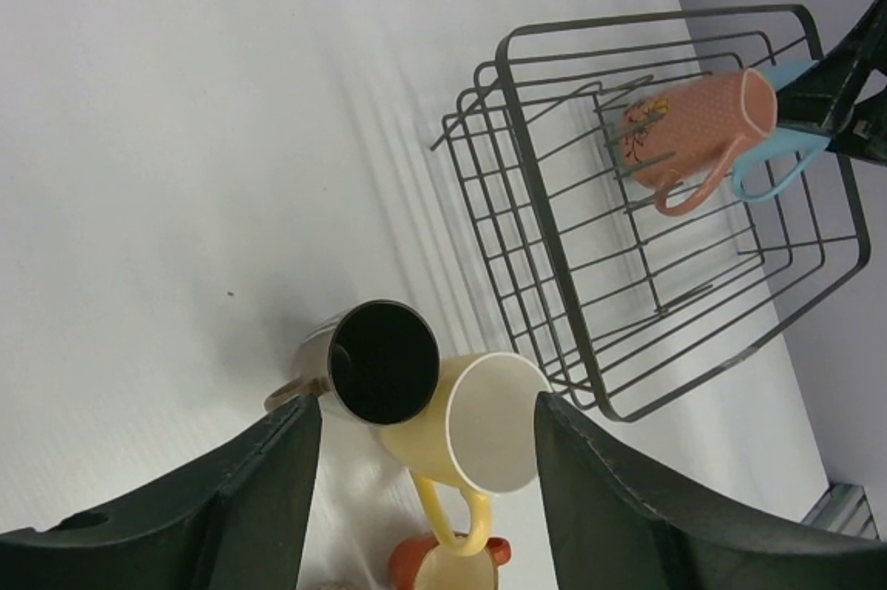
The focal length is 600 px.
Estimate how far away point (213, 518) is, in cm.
7.9
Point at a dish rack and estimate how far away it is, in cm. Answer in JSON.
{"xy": [634, 304], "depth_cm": 54.9}
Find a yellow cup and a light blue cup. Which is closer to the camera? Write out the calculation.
Yellow cup: at (469, 442), depth ≈ 38.4 cm
Light blue cup: at (785, 142), depth ≈ 51.1 cm
Compare the depths: 38.4 < 51.1
Answer: yellow cup
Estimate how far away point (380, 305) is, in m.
0.321
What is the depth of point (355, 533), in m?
0.391
